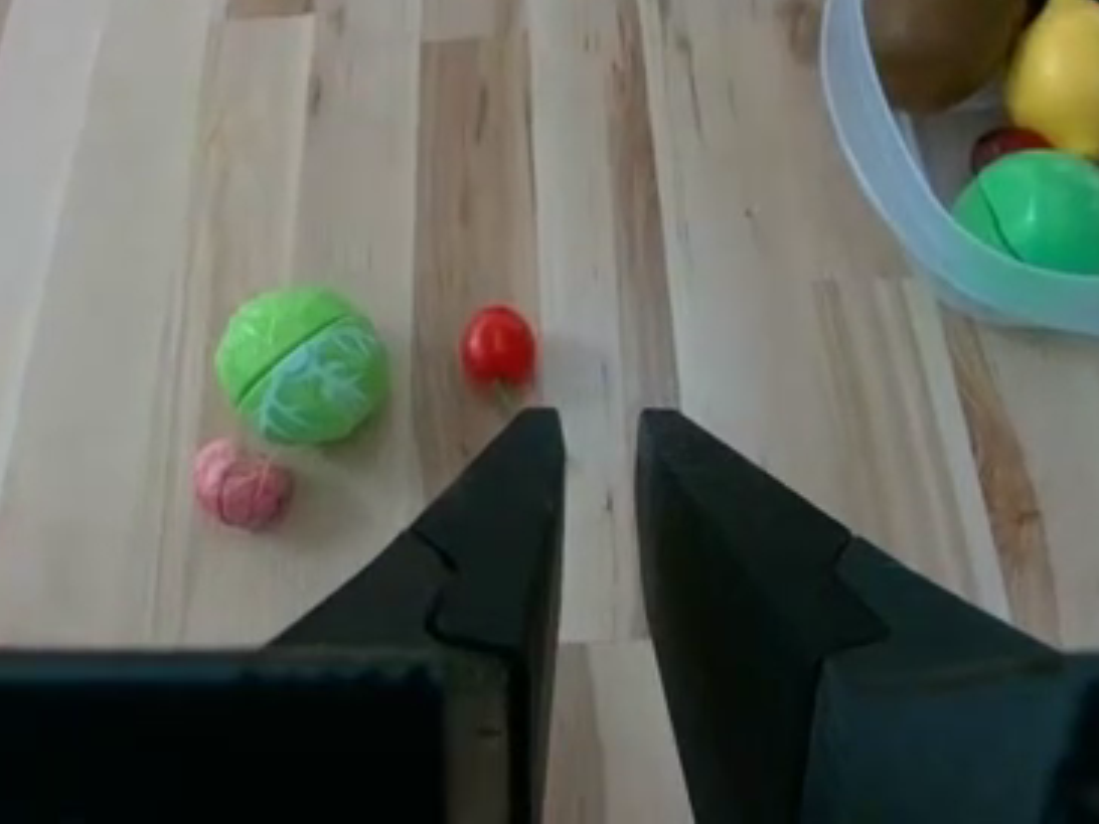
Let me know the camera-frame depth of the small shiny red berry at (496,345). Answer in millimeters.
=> 301 mm
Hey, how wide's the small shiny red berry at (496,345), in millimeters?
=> 23 mm
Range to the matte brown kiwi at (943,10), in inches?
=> 12.4 in
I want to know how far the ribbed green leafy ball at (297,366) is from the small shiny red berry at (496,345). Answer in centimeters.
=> 6.0 cm
